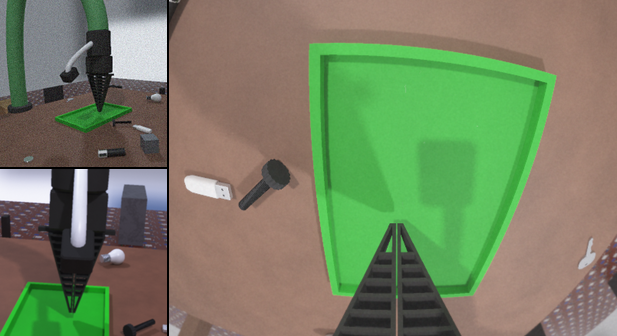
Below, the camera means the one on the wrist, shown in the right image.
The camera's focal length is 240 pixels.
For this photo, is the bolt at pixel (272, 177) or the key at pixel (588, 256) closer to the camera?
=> The bolt is nearer.
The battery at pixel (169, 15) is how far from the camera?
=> Its depth is about 8.6 cm.
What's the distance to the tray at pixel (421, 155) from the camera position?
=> Approximately 14.4 cm.
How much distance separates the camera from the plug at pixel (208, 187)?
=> It's roughly 14.7 cm from the lens.
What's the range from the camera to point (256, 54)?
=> 11.4 cm from the camera.
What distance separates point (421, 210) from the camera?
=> Roughly 16.4 cm from the viewpoint.
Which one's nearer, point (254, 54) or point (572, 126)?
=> Point (254, 54).
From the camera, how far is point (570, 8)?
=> I'd say 9.9 cm.
